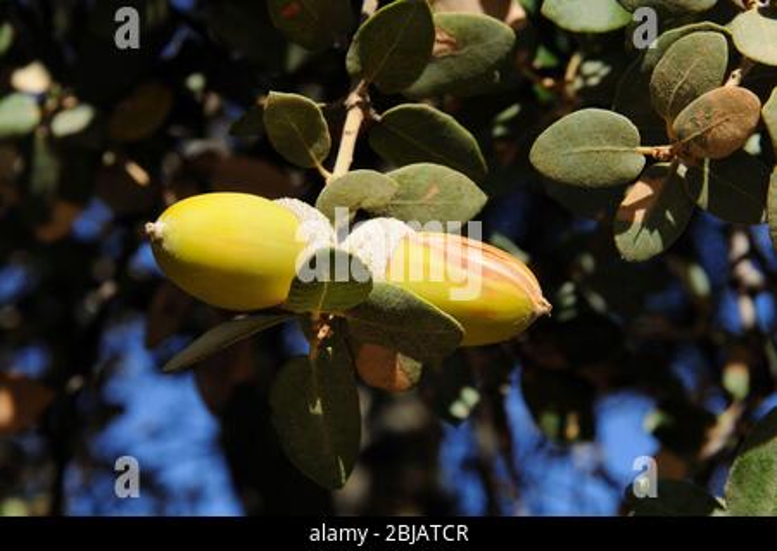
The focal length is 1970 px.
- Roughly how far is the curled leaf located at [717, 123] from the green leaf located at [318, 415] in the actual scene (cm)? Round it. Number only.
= 8
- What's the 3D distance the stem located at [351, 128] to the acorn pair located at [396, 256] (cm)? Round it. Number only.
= 4
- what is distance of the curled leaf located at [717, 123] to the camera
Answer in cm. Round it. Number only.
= 32
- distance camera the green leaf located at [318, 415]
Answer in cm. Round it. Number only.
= 32
